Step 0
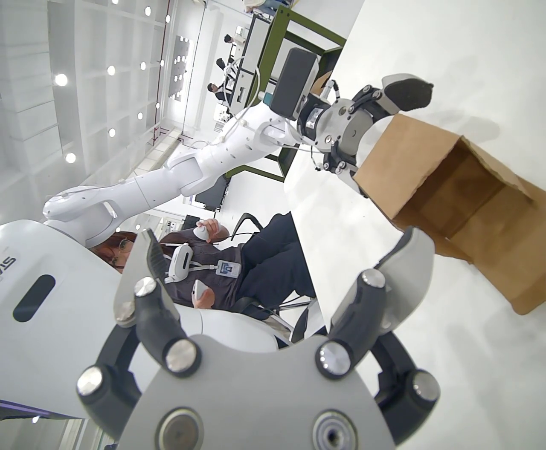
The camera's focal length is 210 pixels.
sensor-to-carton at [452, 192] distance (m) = 0.187
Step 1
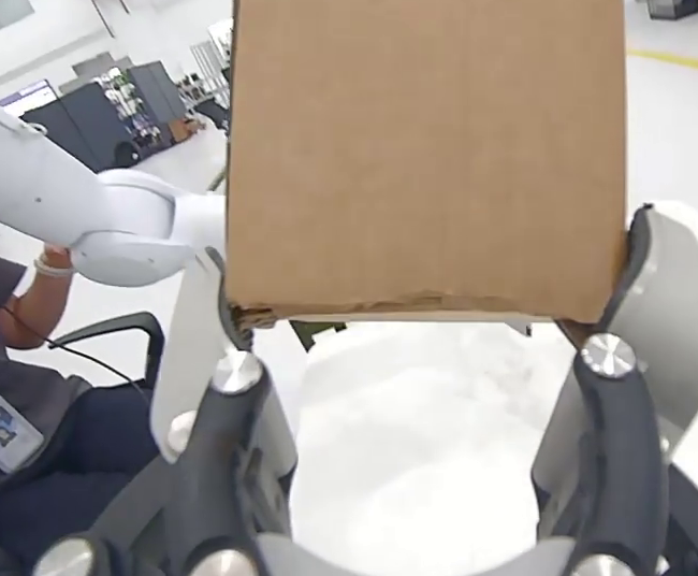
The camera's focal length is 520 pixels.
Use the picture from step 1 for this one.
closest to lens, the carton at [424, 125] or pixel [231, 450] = pixel [231, 450]
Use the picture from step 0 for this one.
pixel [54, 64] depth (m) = 3.484
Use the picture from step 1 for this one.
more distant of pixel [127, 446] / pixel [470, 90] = pixel [127, 446]
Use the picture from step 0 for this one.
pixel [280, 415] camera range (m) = 0.047
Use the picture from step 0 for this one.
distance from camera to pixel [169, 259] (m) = 0.843
